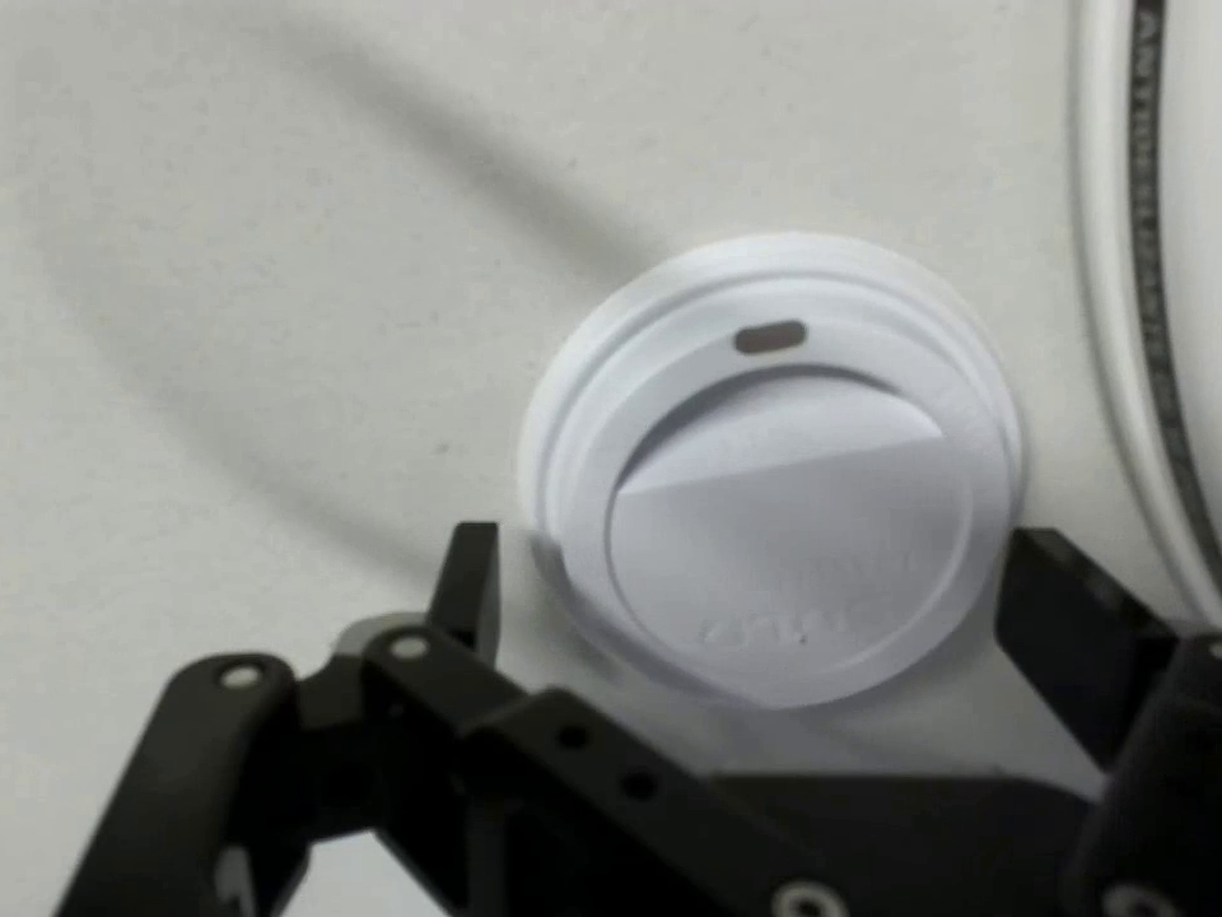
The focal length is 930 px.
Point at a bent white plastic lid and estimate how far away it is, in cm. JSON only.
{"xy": [772, 447], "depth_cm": 15.8}
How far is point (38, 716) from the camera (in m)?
0.191
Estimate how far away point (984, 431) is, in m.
0.156
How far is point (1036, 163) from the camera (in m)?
0.144
